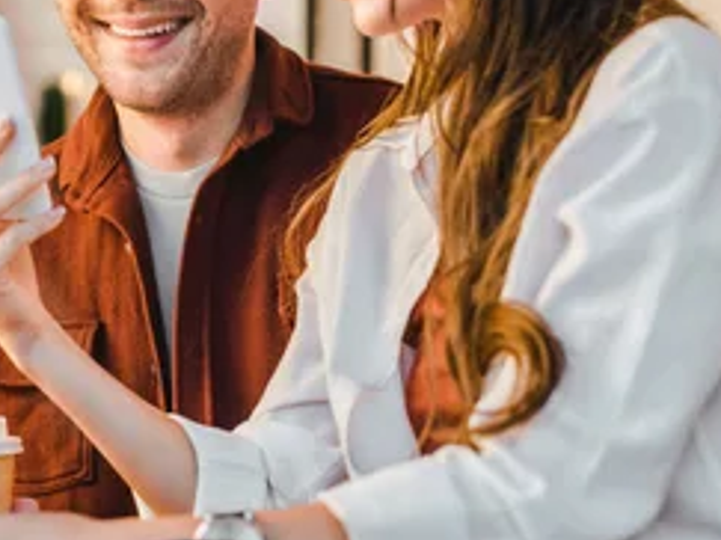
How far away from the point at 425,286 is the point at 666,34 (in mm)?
276

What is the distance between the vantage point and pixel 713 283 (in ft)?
3.96

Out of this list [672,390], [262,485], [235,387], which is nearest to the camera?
[672,390]

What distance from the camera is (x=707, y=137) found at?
1238mm

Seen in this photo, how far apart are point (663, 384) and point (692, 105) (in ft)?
0.56

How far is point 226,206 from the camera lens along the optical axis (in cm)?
207

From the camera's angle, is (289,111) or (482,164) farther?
(289,111)

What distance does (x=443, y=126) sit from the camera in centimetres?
142

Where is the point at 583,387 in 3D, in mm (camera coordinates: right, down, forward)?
(123, 65, 1199)

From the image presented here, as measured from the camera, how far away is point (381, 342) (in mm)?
1503

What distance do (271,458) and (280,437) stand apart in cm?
2

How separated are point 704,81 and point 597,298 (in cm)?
15

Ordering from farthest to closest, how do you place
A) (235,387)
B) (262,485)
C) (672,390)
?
1. (235,387)
2. (262,485)
3. (672,390)

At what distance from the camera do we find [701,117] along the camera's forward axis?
4.08 feet

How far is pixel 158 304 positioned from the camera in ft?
6.78

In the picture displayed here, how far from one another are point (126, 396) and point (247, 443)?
11 cm

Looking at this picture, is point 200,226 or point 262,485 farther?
point 200,226

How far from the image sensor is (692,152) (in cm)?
123

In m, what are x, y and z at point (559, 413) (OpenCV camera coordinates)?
(0.11, 0.08, 1.20)

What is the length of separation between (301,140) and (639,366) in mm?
975

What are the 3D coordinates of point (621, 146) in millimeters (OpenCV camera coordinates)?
(152, -72, 1253)

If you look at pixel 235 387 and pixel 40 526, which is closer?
pixel 40 526

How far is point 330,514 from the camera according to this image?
1227 millimetres
